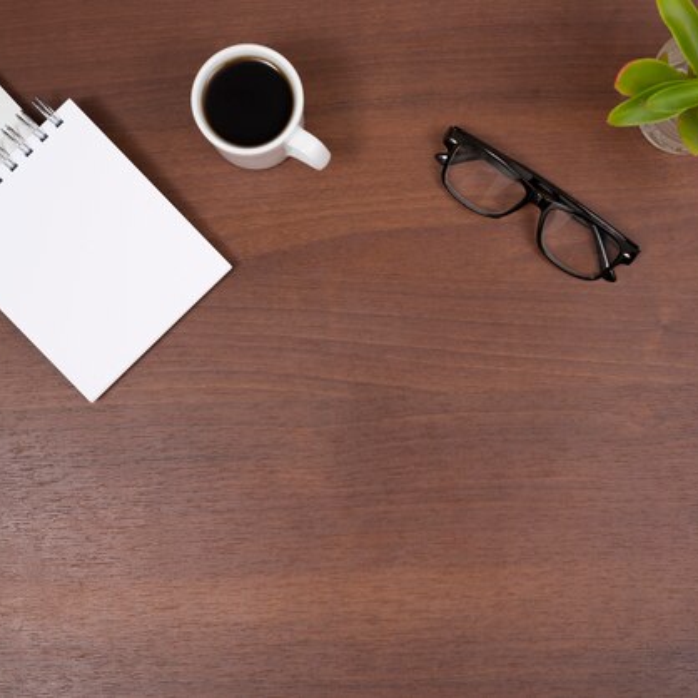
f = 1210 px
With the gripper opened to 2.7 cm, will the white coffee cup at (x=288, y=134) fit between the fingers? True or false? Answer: False
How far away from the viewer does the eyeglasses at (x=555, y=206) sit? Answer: Maybe 74.3 cm.
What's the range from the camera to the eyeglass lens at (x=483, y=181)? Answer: About 75.0 cm from the camera.
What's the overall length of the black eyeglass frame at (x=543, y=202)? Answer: 13.7 cm.
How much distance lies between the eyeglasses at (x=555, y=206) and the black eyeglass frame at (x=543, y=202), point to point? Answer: I'd say 0.7 cm.
